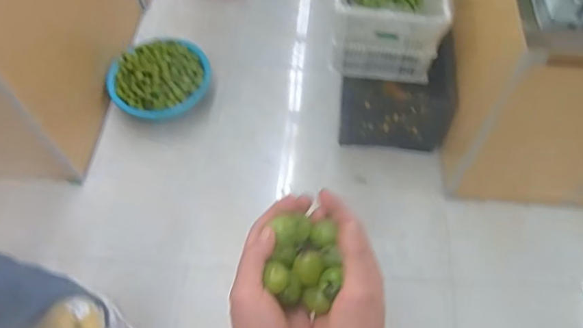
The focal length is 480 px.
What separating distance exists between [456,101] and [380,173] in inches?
12.94

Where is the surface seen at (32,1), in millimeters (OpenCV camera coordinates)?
(-714, -452, 1373)

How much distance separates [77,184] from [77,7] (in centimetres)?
56.1

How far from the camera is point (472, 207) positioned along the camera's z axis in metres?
1.48

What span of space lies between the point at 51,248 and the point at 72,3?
0.75 metres

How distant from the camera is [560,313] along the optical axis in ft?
4.25

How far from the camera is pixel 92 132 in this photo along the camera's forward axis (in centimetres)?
166.9

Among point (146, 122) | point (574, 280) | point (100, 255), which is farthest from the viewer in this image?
point (146, 122)

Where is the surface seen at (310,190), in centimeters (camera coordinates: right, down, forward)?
(6.6, 8.6, 158.5)

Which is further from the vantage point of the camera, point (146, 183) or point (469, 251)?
point (146, 183)

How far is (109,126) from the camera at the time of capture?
1.69m

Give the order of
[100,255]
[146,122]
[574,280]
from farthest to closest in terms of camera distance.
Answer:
1. [146,122]
2. [100,255]
3. [574,280]

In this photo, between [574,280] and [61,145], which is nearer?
[574,280]

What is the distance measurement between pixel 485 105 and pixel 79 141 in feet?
4.26

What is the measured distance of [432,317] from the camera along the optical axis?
1.36m

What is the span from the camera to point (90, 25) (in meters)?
1.61

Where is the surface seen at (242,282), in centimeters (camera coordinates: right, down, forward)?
(-3.7, 9.1, 38.2)

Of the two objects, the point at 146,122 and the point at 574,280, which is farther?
the point at 146,122

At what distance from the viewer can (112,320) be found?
1.31 m

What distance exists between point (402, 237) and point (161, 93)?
3.076ft

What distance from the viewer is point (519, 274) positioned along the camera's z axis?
1361 mm

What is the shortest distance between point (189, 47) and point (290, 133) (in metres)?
0.48

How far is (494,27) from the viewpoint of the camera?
140.2 cm
